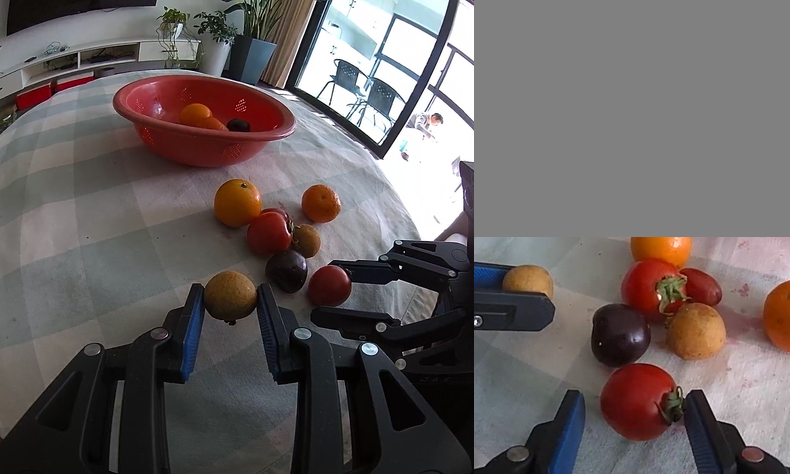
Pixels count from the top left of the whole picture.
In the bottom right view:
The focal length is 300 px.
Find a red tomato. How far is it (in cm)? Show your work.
Pixel: (638, 402)
Edge pixels: (628, 439), (644, 363)
Size in the image = √((644 - 628)² + (439 - 363)²) = 78 px
Actual size ≈ 3.1 cm
Distance = focal length × actual size / size in the image = 300 × 3.1 / 78 = 11.9 cm
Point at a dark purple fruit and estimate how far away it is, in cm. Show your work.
Pixel: (620, 335)
Edge pixels: (591, 333), (651, 338)
Size in the image = √((651 - 591)² + (338 - 333)²) = 60 px
Actual size ≈ 2.7 cm
Distance = focal length × actual size / size in the image = 300 × 2.7 / 60 = 13.5 cm
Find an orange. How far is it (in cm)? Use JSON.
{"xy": [660, 240], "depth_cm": 15.8}
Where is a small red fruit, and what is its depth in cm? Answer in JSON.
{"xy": [702, 287], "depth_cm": 15.4}
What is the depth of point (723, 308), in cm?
16.1
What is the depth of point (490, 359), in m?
0.158
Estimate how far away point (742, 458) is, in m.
0.075
